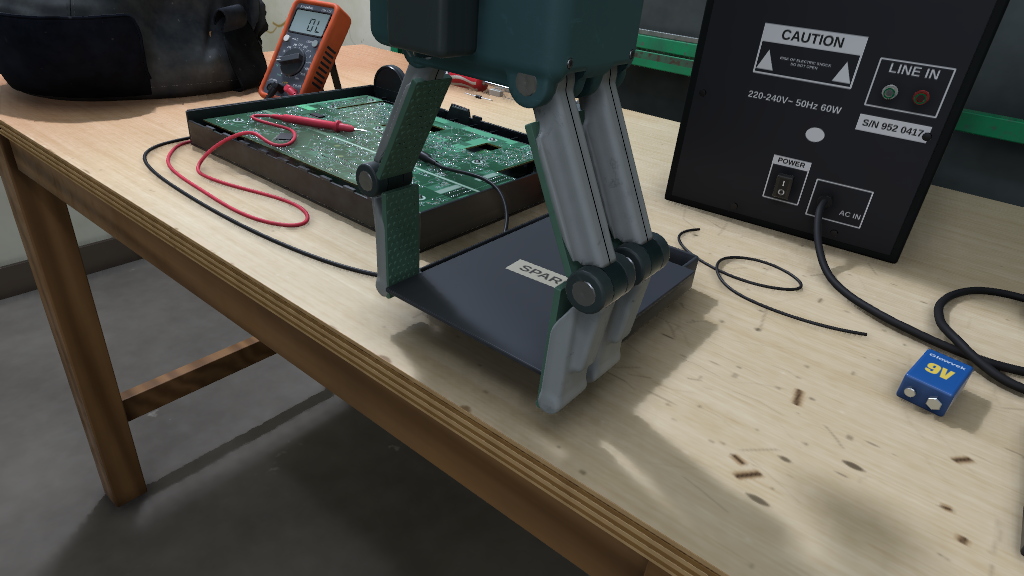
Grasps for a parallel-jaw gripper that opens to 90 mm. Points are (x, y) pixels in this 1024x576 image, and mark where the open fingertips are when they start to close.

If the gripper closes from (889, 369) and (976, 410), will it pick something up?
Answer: Yes

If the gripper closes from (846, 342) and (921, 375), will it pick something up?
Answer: No

